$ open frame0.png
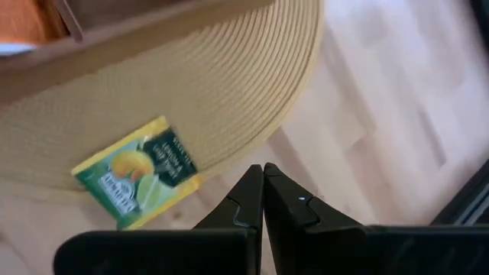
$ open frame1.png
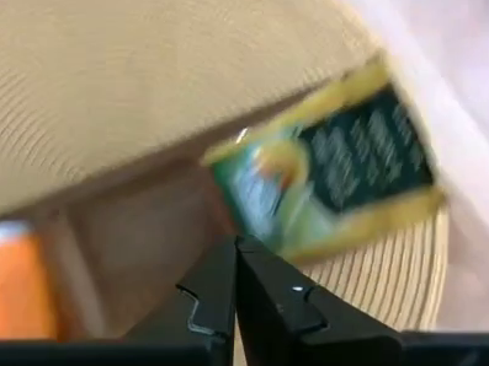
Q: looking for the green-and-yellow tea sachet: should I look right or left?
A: Right
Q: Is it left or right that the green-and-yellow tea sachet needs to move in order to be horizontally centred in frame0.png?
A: Right
